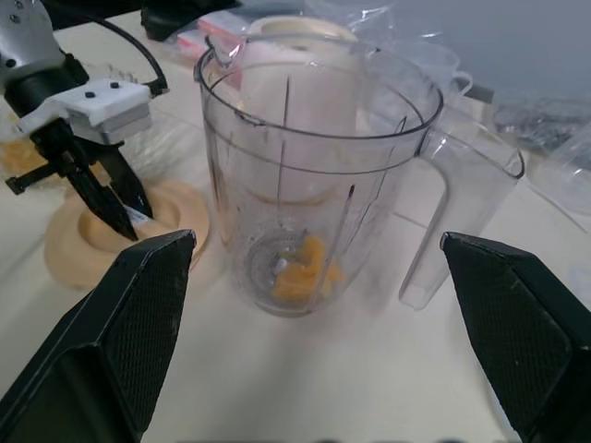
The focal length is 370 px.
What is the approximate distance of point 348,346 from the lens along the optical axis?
281 millimetres

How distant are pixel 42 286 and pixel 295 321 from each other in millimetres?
201

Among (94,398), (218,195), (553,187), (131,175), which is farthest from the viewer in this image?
(553,187)

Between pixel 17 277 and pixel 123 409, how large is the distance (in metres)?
0.295

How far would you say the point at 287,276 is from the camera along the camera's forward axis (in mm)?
275

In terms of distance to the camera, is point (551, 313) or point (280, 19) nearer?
point (551, 313)

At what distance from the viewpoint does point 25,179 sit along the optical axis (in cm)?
26.9

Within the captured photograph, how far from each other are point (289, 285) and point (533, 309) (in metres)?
0.227

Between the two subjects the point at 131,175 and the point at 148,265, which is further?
the point at 131,175

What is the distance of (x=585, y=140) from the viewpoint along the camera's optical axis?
1.428 ft

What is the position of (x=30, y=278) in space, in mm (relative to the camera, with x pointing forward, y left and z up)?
(288, 209, -46)

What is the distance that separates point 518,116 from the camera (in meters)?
0.534

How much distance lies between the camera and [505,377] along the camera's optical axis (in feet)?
0.237

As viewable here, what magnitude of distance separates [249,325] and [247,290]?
3.2cm

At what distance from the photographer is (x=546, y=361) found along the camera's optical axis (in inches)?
2.43

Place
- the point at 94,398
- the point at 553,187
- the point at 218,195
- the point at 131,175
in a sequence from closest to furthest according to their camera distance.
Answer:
the point at 94,398
the point at 218,195
the point at 131,175
the point at 553,187

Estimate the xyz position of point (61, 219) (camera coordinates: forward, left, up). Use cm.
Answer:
(31.8, 20.2, 0.2)

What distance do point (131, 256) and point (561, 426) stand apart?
8.4 cm

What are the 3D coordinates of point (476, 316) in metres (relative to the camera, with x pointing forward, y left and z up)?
(0.083, -0.043, -0.022)

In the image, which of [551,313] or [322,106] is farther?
[322,106]

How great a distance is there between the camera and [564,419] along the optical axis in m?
0.060

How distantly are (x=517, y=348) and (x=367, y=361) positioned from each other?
0.223 meters

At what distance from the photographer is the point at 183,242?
9.5 centimetres
